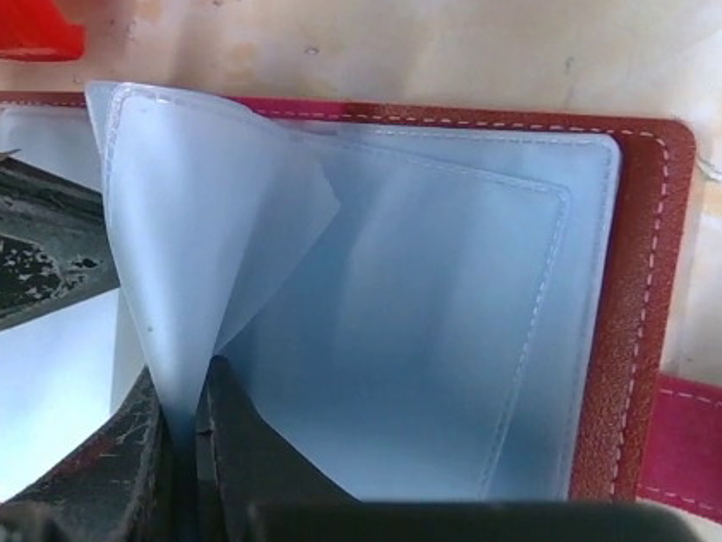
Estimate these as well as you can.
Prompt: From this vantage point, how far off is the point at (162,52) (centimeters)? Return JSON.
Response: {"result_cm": 16.3}

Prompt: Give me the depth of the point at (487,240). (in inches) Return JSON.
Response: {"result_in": 5.5}

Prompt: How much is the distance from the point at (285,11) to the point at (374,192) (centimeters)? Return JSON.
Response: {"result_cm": 4.4}

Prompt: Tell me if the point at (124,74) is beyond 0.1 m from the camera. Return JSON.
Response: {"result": true}

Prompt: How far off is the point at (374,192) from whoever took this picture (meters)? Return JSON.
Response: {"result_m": 0.144}

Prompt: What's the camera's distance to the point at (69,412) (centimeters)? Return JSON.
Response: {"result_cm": 16.3}

